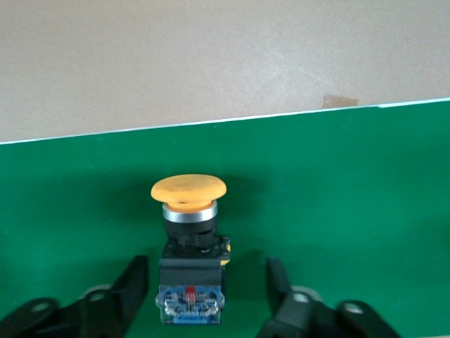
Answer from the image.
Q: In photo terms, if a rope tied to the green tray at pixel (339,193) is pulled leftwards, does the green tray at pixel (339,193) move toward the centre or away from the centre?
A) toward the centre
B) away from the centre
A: A
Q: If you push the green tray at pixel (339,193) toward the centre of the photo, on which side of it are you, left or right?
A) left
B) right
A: B
